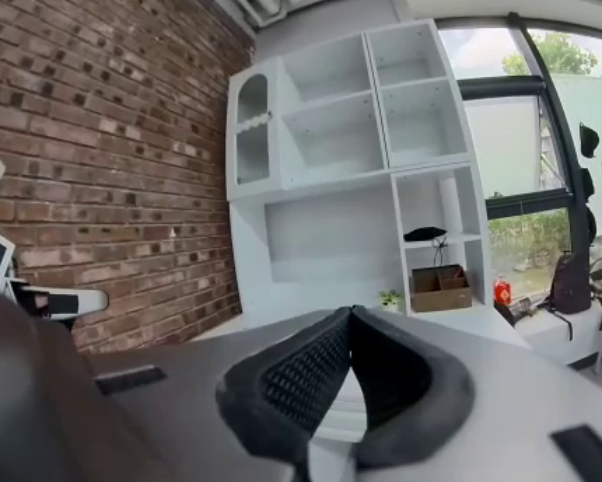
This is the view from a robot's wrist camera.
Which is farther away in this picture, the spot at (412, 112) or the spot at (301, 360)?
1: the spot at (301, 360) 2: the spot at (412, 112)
2
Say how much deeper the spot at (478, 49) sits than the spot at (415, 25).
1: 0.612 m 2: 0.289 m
2
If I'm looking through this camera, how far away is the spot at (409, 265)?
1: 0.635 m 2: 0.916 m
2
